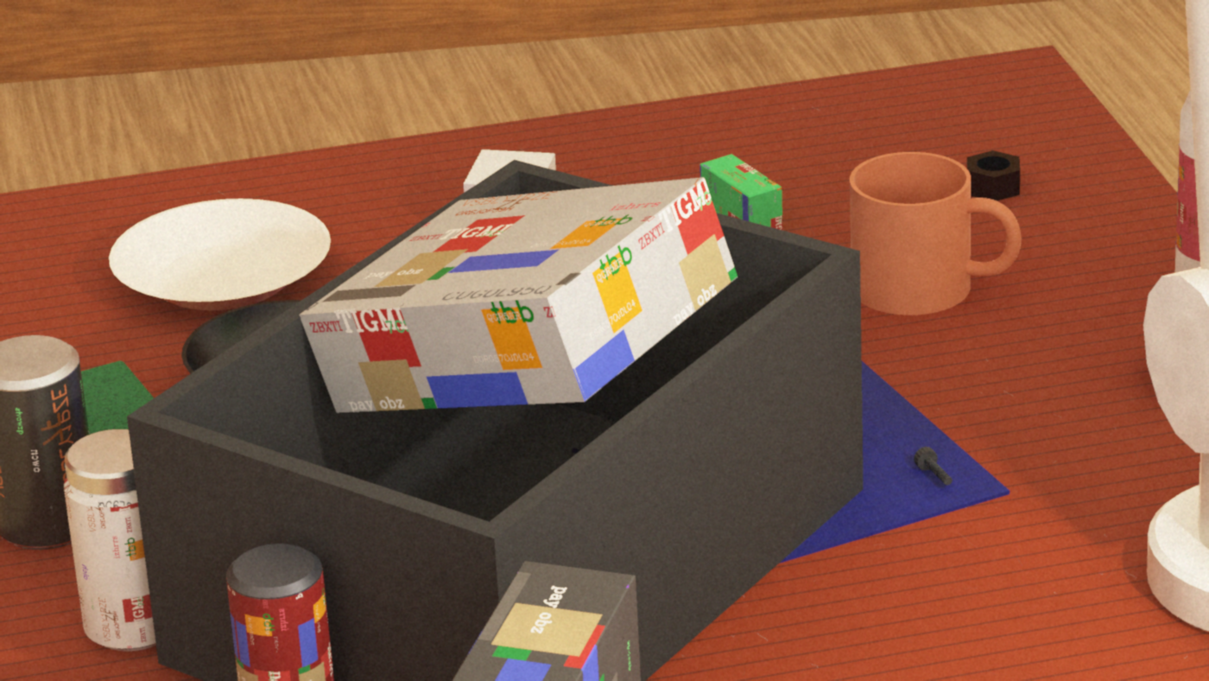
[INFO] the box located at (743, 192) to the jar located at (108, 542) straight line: 0.6m.
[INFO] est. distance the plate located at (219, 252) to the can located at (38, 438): 0.4m.
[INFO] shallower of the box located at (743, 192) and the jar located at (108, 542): The jar.
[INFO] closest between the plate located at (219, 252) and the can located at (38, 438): The can.
